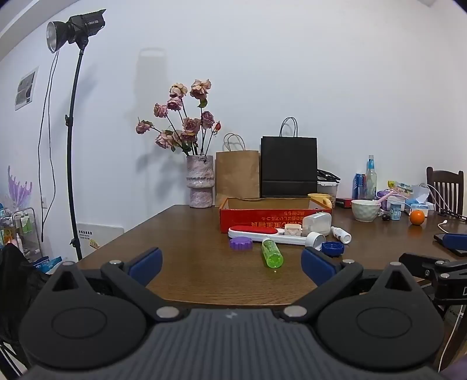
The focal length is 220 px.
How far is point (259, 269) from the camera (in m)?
0.398
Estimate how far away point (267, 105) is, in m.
1.020
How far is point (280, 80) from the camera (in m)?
0.995
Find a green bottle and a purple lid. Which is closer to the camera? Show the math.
Green bottle: at (272, 253), depth ≈ 40.5 cm
Purple lid: at (241, 243), depth ≈ 49.8 cm
Compare the depths: 40.5 < 49.8
Closer to the camera: green bottle
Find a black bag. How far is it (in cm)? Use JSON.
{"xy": [289, 167], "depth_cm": 94.2}
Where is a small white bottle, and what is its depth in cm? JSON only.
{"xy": [341, 234], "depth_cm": 51.0}
